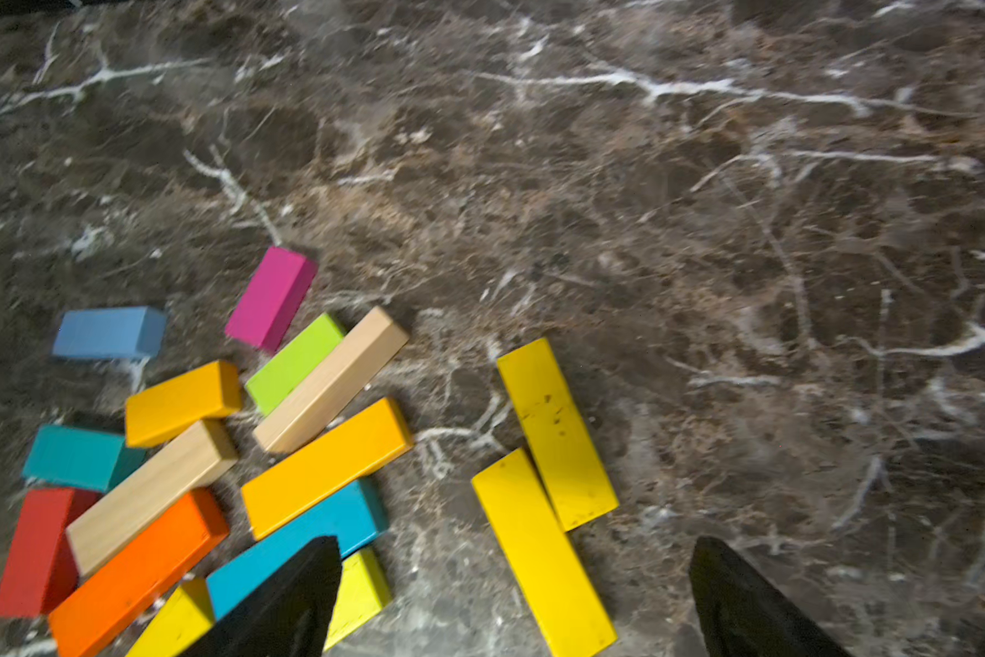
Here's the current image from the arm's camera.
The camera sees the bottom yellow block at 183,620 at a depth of 19 centimetres.
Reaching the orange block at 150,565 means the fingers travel 20 centimetres to the left, 10 centimetres down and 7 centimetres forward.
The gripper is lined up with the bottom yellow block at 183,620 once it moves 17 centimetres to the left and 12 centimetres down.
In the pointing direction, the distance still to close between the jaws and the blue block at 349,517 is 7 centimetres.
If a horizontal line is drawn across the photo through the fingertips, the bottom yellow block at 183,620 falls below it.
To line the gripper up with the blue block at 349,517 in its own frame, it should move 9 centimetres to the left and 8 centimetres down.
